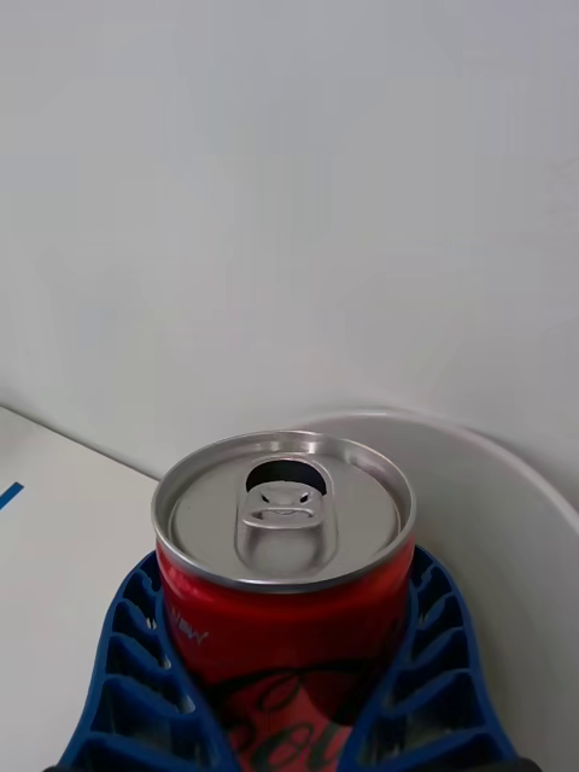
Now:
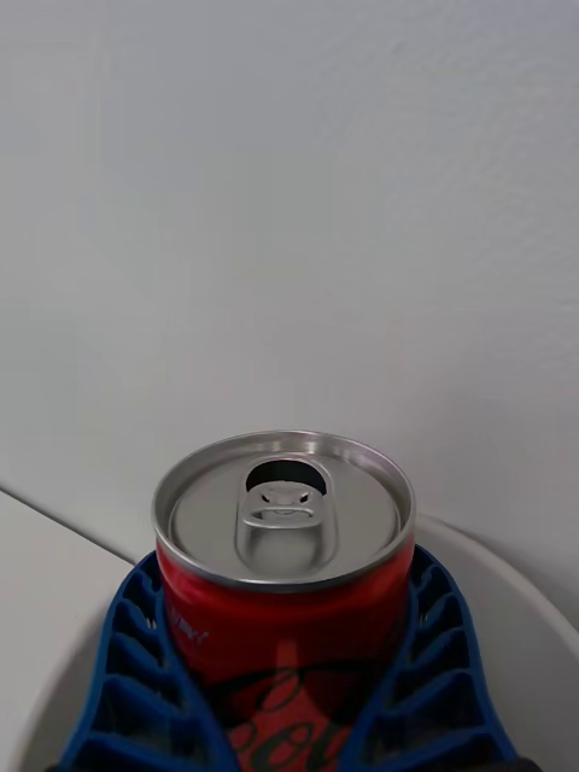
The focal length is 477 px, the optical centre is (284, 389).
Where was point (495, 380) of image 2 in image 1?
[503, 301]
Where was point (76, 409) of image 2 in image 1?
[140, 349]
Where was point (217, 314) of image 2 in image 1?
[276, 257]
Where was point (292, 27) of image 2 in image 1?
[349, 24]
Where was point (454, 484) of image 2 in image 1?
[469, 390]
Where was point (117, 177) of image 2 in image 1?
[194, 145]
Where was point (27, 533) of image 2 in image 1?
[86, 469]
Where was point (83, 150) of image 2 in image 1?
[165, 122]
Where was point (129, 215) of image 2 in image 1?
[202, 176]
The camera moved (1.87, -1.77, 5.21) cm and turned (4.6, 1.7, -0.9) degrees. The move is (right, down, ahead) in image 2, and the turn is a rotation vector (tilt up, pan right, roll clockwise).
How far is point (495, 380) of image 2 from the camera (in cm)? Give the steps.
In image 1: (503, 301)
Lens distortion: small
Without the rotation = (503, 301) rotated by (-4.6, -1.7, 0.9) degrees = (485, 344)
Parallax in y = 344 - 380 = -36 px
Pixels from centre = 344 - 389 = -45 px
Depth = (focal length · move down - pixels from centre · move ahead) / parallax = (477 · (-1.77) - (-45) · 5.21) / (-36) = (-844.29 - (-234.45)) / (-36) = -609.84 / (-36) = 16.9 cm
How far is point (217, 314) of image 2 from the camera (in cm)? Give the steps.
In image 1: (276, 257)
Lens distortion: small
Without the rotation = (276, 257) rotated by (-4.6, -1.7, 0.9) degrees = (264, 297)
Parallax in x = 264 - 217 = 47 px
Pixels from centre = 264 - 284 = -20 px
Depth = (focal length · move right - pixels from centre · move ahead) / parallax = (477 · 1.87 - (-20) · 5.21) / 47 = (891.99 - (-104.2)) / 47 = 996.19 / 47 = 21.2 cm
